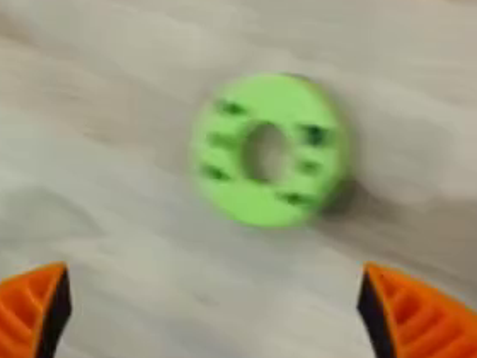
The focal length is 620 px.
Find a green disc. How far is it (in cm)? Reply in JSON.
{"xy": [273, 99], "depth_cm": 34.5}
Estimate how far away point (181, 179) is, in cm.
41.1
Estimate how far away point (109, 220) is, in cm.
44.6
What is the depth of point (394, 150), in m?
0.339
